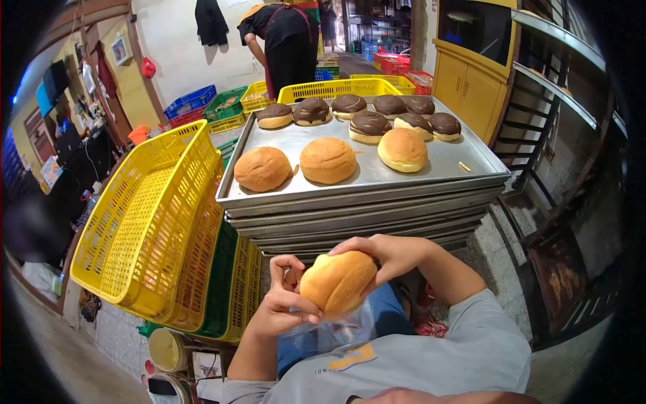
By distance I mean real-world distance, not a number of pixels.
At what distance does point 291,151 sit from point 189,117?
7.095 feet

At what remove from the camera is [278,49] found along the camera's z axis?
999mm

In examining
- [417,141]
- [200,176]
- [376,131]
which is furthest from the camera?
[200,176]

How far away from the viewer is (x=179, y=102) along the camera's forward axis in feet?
6.655

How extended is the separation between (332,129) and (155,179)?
697 mm

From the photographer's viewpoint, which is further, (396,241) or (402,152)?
(402,152)

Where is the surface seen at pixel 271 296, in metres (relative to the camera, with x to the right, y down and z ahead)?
(-0.056, 0.122, 0.228)

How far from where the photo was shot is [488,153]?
43.4cm

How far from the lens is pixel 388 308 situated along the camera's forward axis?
1.368 ft

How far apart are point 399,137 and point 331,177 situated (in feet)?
0.575

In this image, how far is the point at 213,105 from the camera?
1.920 metres

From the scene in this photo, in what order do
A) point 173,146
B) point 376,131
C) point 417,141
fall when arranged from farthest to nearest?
point 173,146, point 376,131, point 417,141

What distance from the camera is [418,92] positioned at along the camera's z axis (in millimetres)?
1602

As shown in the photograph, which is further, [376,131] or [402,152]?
[376,131]

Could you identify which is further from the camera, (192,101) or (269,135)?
(192,101)

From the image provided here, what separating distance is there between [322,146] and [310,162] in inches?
1.53

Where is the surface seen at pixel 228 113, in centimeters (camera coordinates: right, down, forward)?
(-86.4, -81.0, 176.6)

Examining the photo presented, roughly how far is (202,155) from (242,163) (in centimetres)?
26.9

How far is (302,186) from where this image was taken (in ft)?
1.313

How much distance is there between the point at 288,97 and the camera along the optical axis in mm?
991

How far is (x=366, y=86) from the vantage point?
105.5 centimetres

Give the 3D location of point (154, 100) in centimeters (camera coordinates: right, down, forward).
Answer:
(-232.3, -138.1, 202.5)

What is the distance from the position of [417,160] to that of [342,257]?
0.277 metres
